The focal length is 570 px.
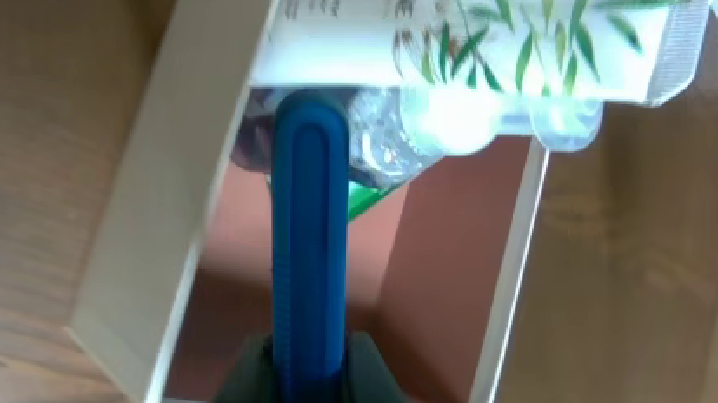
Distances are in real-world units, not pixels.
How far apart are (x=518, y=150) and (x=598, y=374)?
1.245 ft

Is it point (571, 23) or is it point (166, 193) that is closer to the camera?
point (571, 23)

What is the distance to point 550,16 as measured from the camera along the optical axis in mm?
132

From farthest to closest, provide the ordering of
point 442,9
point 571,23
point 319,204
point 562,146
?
point 562,146 → point 442,9 → point 571,23 → point 319,204

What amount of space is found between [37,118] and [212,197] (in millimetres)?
102

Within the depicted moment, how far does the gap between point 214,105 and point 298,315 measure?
0.13 m

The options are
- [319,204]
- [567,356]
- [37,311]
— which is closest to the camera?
[319,204]

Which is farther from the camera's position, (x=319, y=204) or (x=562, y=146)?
(x=562, y=146)

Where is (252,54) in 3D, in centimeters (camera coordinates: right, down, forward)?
(-3.5, -4.8, 18.1)

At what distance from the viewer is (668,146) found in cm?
67.4

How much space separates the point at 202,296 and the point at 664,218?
0.59 metres

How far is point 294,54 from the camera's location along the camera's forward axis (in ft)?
0.63

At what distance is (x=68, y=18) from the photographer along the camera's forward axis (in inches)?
8.76

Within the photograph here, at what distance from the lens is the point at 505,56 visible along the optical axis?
0.450 ft

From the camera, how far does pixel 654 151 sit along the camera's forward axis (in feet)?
2.12

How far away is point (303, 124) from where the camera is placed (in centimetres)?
7.1

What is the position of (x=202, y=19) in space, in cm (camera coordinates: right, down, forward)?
(-6.5, -7.5, 22.3)

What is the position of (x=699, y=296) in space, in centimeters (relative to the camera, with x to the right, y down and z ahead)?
(44.0, 12.2, 79.4)

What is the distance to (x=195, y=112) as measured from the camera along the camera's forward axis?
0.20 m

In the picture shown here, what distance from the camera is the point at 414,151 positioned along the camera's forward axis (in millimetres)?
218

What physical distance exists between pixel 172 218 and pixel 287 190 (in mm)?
130

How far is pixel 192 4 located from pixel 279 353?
203 mm
